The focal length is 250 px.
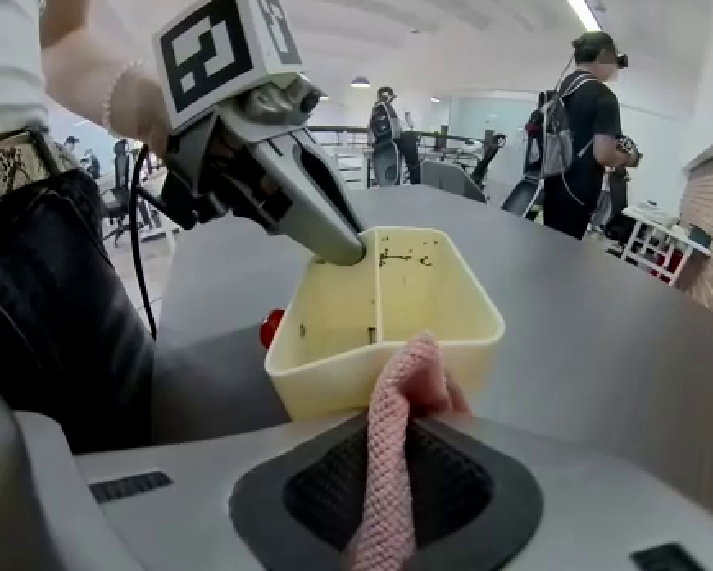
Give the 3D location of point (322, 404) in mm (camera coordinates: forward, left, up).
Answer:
(118, 18, -59)

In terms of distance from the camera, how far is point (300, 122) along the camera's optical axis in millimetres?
166

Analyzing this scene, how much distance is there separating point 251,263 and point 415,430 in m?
0.343

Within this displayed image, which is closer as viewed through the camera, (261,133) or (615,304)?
(261,133)

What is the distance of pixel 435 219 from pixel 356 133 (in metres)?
3.480

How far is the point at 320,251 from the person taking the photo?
0.539 feet

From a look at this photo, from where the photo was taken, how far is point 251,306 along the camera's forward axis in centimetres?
27.8

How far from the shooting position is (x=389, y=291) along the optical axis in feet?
0.635

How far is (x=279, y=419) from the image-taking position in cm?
16.5

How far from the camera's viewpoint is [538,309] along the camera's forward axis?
10.12 inches

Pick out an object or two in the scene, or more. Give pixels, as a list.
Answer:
- box (381, 319)
- backpack (556, 148)
- pink knitted cloth (381, 507)

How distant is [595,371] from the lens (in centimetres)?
17.0

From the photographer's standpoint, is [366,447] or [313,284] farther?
[313,284]

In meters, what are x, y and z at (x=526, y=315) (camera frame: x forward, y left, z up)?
(0.249, -0.200, -0.037)

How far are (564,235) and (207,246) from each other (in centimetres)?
79.7

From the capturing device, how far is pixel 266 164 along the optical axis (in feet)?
0.413

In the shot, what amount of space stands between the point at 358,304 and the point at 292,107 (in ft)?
0.468

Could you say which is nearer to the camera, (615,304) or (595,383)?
(595,383)
